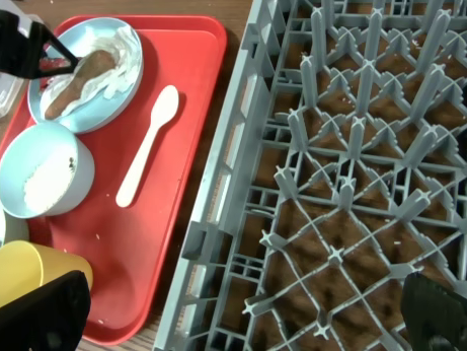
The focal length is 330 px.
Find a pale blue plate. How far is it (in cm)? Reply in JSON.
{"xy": [98, 112], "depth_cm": 44.3}
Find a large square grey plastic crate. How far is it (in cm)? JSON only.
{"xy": [388, 172], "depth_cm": 31.7}
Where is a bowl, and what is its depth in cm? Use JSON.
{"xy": [47, 147], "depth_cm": 42.4}
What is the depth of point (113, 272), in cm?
37.1
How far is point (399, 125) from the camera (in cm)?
33.0
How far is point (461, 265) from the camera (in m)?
0.282
